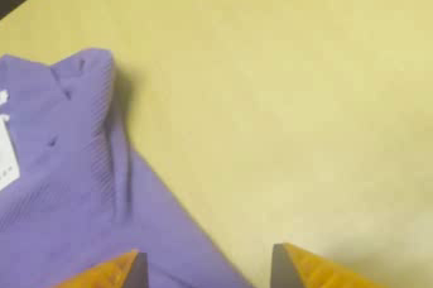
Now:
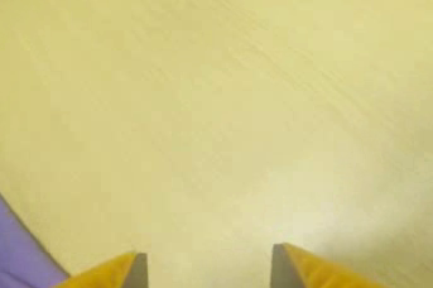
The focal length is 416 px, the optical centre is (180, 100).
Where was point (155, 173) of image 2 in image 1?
[371, 167]
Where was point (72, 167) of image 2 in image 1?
[262, 146]
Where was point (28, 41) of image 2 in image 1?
out of view
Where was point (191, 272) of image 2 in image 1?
[396, 279]
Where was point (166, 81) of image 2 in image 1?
[385, 69]
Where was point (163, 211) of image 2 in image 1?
[376, 210]
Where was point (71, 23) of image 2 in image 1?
out of view
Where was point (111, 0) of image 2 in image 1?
out of view
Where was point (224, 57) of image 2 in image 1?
out of view
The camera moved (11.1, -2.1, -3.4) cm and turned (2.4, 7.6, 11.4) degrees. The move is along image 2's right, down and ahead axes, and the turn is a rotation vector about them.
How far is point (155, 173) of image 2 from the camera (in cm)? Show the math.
Same point in image 1: (371, 167)
Lens distortion: too large to triangulate
Depth by eye ≈ 28.4 cm
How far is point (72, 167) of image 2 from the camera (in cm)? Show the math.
Same point in image 1: (262, 146)
Lens distortion: too large to triangulate
Depth by eye ≈ 31.9 cm
